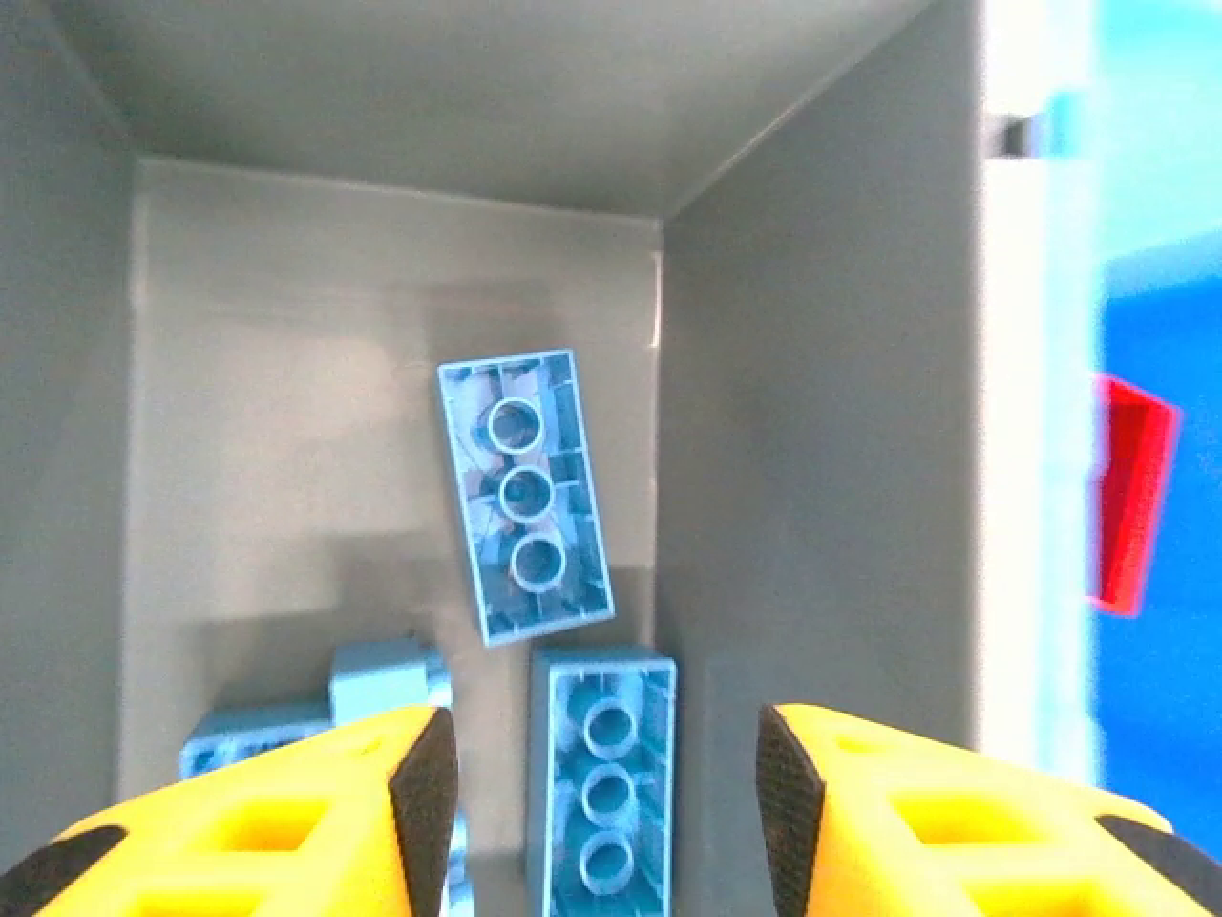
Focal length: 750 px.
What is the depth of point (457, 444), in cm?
18.3
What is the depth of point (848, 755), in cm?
7.3
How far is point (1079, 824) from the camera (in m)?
0.060
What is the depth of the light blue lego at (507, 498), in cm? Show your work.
True size ≈ 3.3 cm
Edge pixels: (460, 506), (592, 485)
Apparent size = sqrt((592 - 460)^2 + (506 - 485)^2) = 134 px
Distance from the camera = focal length * true size / apparent size = 750 * 3.3 / 134 = 18.5 cm
